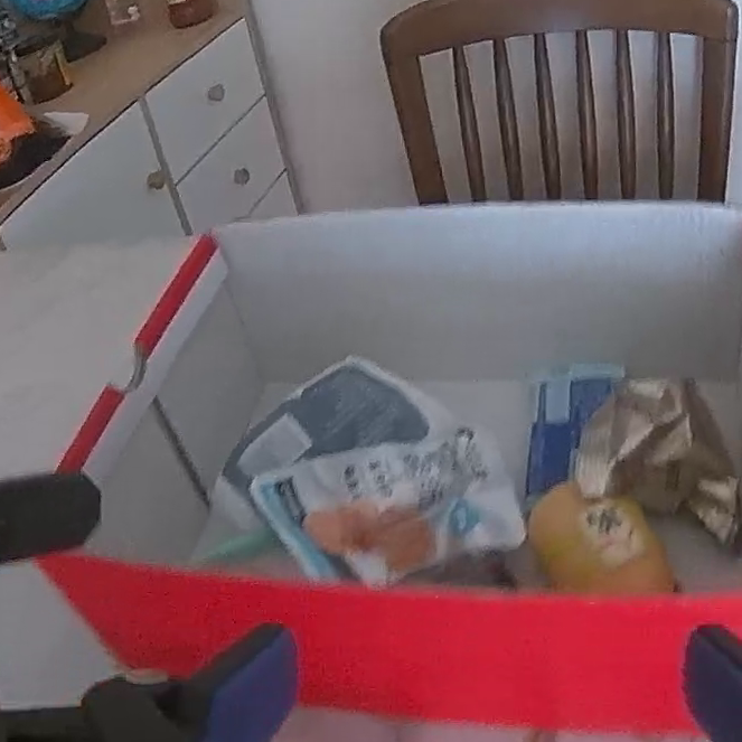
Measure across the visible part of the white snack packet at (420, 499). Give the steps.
Real size ~ 10.5 cm
Endpoints: (282, 540), (507, 474)
Apparent size = sqrt((507 - 282)**2 + (540 - 474)**2) = 234 px
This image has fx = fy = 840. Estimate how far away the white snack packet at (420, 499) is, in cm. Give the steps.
Depth = focal length * real size / apparent size = 840 * 10.5 / 234 = 37.7 cm
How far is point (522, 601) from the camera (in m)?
0.238
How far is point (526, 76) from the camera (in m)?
1.046
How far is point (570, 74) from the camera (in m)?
1.044
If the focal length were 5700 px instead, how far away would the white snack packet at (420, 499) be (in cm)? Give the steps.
Depth = focal length * real size / apparent size = 5700 * 10.5 / 234 = 255.8 cm
